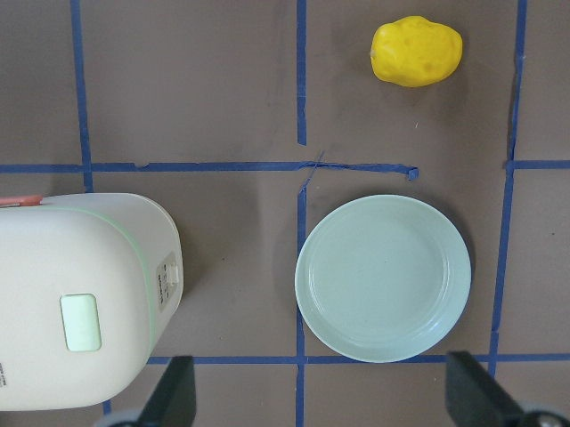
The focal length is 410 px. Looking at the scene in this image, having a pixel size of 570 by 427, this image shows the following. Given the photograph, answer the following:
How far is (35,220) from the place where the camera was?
0.300 meters

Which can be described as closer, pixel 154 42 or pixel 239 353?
pixel 154 42

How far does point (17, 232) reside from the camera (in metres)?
0.295

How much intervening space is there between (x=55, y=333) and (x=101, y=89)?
27.1 centimetres

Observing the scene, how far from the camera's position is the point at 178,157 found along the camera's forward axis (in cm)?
46.7

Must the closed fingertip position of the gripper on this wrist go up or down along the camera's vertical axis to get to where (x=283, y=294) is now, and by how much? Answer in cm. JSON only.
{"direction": "down", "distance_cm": 4.2}

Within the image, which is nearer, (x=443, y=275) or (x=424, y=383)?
(x=443, y=275)

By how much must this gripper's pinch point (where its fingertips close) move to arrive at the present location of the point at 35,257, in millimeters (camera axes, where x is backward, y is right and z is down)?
(-136, -194, -26)

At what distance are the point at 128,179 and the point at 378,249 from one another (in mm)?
299

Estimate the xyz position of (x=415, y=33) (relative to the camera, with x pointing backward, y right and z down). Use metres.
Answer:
(-0.397, 0.121, -0.172)

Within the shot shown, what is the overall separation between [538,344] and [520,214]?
0.553ft

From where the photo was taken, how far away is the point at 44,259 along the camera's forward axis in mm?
296

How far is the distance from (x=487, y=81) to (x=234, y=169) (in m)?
0.297

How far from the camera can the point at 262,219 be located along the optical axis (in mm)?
480

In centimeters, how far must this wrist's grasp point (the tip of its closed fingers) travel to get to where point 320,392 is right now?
39.8

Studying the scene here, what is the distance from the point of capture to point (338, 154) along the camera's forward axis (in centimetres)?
46.7

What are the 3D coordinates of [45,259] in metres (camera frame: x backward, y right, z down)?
(-0.296, -0.176, 0.035)

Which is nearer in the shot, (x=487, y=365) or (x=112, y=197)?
(x=112, y=197)

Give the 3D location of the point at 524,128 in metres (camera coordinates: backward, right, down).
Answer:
(-0.462, 0.263, -0.093)

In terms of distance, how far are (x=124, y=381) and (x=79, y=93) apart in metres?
0.311

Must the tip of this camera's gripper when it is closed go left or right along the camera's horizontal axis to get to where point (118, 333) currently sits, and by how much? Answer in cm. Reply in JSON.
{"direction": "left", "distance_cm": 14.2}

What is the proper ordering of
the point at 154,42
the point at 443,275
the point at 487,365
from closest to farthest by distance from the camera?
the point at 154,42, the point at 443,275, the point at 487,365

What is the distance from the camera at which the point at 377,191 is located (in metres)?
0.474

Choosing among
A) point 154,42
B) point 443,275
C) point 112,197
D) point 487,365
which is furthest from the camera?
point 487,365

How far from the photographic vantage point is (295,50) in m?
0.447

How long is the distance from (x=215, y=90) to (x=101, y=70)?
126mm

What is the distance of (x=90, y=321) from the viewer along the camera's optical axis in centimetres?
30.5
